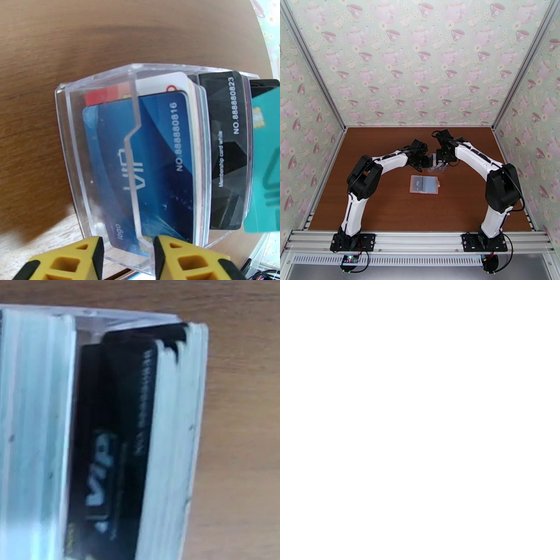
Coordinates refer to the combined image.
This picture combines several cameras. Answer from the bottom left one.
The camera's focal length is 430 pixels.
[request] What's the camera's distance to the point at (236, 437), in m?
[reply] 0.200 metres
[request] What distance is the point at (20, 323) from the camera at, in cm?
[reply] 11.7 centimetres
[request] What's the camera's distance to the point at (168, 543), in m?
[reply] 0.118 metres
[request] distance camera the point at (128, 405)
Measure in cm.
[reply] 11.7 centimetres
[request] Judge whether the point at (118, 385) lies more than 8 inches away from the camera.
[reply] no
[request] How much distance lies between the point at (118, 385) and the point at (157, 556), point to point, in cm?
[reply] 5.0 centimetres
